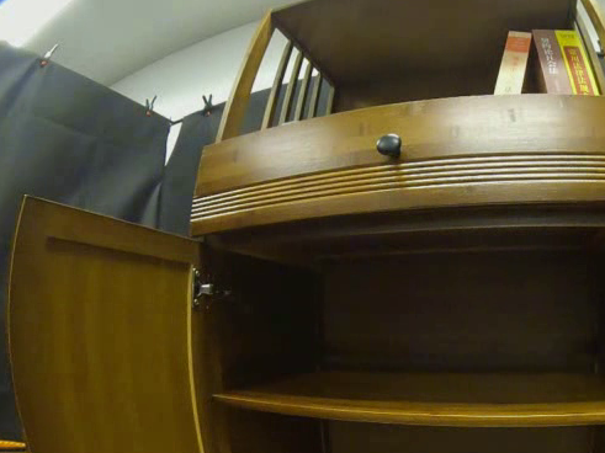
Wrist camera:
Query: does point column 213, row 64 sit closer to the lens than point column 251, row 193 does
Return a boolean.
Result: false
Query: Length of the straight line joining point column 154, row 292 and point column 582, row 57? Reply in plain English.
Result: My estimate is 28.3 in.
Query: Point column 468, row 395 or point column 302, row 346, farther from camera? Reply in plain English.
Result: Point column 302, row 346 is further away.
